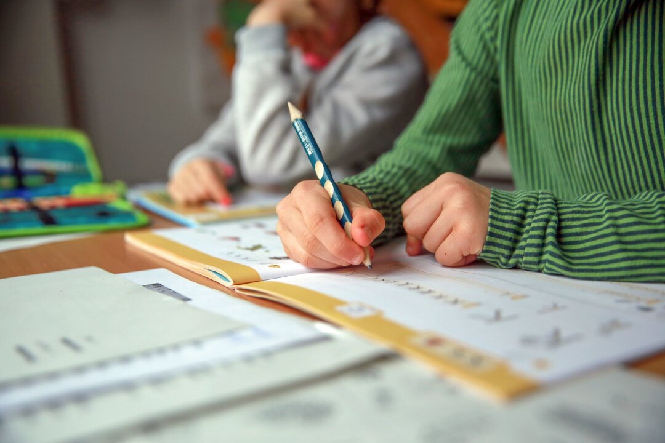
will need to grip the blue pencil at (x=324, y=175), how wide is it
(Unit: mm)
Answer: 10 mm
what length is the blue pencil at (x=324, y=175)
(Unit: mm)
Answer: 141 mm
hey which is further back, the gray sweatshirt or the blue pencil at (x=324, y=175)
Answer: The gray sweatshirt
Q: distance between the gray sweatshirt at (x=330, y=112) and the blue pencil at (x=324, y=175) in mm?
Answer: 457 mm
